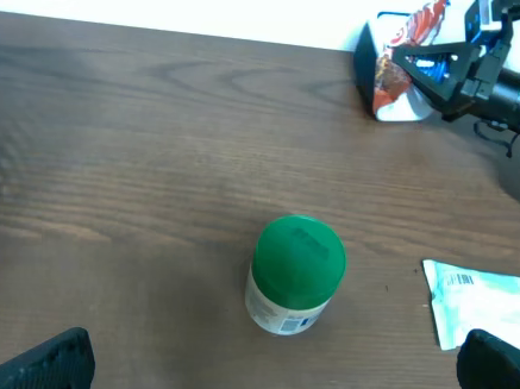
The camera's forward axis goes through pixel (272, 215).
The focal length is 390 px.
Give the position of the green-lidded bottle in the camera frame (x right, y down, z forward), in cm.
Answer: (1.7, 3.7, 26.6)
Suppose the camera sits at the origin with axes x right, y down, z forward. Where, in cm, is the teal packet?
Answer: (20.0, 7.8, 33.5)
